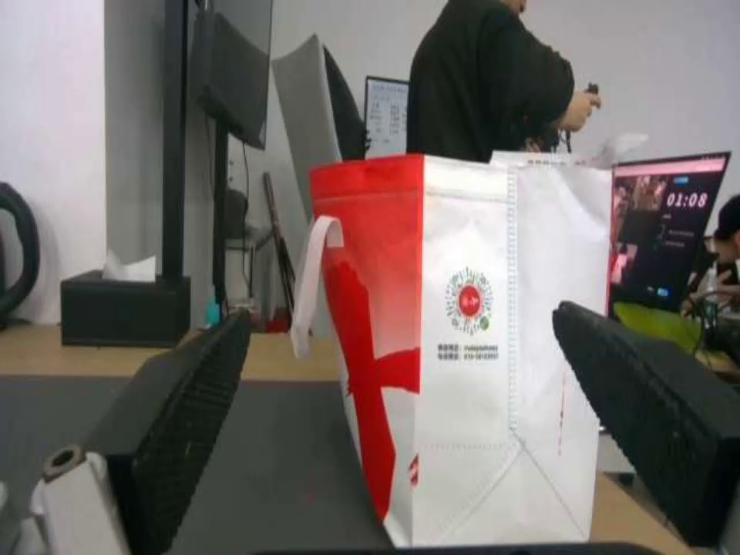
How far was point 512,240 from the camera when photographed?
0.336 meters

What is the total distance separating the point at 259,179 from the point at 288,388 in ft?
8.147

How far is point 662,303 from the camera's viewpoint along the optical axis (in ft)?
3.814

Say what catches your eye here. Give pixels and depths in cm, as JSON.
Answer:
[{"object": "takeout bag", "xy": [477, 347], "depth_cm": 32.9}]

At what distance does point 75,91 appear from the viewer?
768 mm

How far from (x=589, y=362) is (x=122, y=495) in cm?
11.2

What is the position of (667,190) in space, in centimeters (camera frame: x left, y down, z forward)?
(-93.8, -21.1, 119.2)

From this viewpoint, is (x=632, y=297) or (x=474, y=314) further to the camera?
(x=632, y=297)

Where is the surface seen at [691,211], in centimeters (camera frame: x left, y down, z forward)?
(-93.4, -14.9, 109.9)

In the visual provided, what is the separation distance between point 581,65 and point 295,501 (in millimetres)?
3261

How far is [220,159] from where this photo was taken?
1.405 metres

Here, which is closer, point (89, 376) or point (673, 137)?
point (89, 376)

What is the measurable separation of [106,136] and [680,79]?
12.165 feet

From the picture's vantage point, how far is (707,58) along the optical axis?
9.408ft

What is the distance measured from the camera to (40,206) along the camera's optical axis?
78.8 cm

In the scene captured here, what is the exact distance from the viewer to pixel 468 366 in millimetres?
328

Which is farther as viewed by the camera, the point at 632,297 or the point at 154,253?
the point at 632,297

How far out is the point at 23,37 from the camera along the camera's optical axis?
2.430 ft
